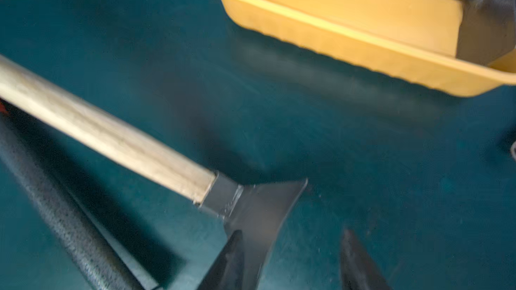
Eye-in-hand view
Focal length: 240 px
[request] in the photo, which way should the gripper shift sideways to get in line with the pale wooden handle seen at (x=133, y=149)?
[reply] left
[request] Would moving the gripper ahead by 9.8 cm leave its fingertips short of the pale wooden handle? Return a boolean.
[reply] false
